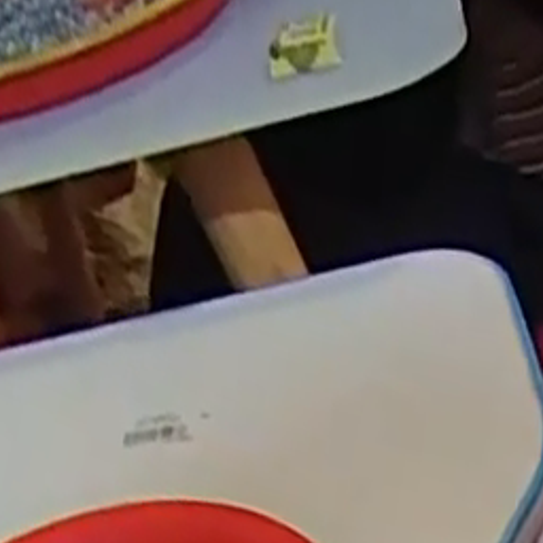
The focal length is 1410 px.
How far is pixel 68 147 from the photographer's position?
0.586 m

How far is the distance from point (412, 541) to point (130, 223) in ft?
3.954

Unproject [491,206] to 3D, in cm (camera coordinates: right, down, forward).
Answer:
(14.0, -4.1, 89.8)

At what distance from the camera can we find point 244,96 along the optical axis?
58.2 centimetres

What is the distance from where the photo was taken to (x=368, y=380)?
539mm

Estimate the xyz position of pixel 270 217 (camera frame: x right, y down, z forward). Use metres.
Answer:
(0.000, -0.026, 0.701)

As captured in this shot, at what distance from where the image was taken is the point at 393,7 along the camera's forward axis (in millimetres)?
622

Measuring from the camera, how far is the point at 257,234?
705 millimetres

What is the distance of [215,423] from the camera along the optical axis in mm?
525

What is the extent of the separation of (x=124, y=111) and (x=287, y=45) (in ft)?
0.235

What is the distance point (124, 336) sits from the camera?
572mm

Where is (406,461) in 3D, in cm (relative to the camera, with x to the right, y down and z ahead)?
(5.1, 7.1, 52.4)

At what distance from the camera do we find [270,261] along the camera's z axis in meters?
0.721

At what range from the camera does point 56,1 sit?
0.731m

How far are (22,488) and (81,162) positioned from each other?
0.446 feet
